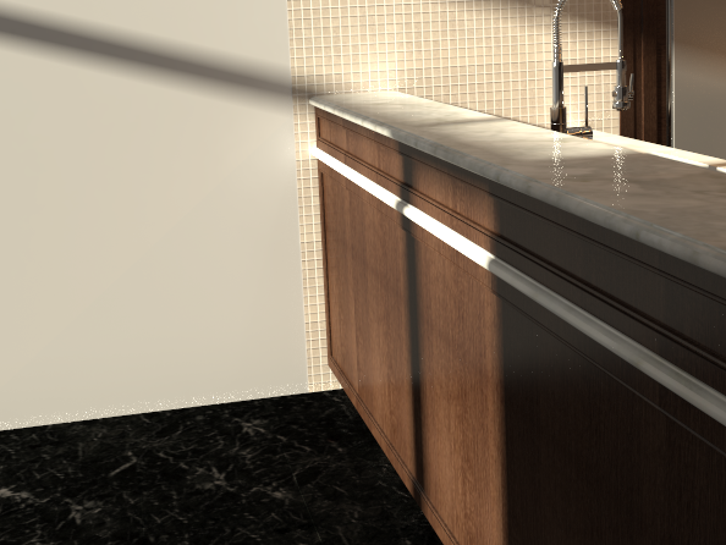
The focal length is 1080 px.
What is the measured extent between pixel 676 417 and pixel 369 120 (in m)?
1.65

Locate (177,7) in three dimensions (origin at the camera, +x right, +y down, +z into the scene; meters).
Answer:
(-0.63, -0.90, 3.61)

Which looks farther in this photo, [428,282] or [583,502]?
[428,282]

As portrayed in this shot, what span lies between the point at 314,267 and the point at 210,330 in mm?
437

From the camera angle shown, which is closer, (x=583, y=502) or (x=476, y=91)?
(x=583, y=502)

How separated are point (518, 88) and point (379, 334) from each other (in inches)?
49.8

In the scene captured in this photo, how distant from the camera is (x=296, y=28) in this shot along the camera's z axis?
3720 millimetres

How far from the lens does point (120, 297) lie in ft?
12.5

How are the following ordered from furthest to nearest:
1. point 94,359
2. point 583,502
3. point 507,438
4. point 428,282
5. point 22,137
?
point 94,359 → point 22,137 → point 428,282 → point 507,438 → point 583,502

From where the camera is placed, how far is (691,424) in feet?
4.73

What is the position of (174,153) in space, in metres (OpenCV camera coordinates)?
(-0.66, -0.41, 3.72)

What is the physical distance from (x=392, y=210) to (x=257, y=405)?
1339 millimetres

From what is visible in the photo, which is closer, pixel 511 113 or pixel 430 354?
pixel 430 354

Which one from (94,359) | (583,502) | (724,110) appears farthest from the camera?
(724,110)

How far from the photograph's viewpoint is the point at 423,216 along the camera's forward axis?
254 centimetres

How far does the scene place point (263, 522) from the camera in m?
3.07

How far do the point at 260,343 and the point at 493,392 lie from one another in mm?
1829

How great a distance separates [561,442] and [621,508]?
22 centimetres

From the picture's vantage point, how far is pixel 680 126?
414cm

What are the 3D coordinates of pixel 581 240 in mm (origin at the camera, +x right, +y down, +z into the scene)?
(348, -53, 1734)

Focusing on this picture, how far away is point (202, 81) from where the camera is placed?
12.1 feet

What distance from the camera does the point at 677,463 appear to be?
1511 millimetres

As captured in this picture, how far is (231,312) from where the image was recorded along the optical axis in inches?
154
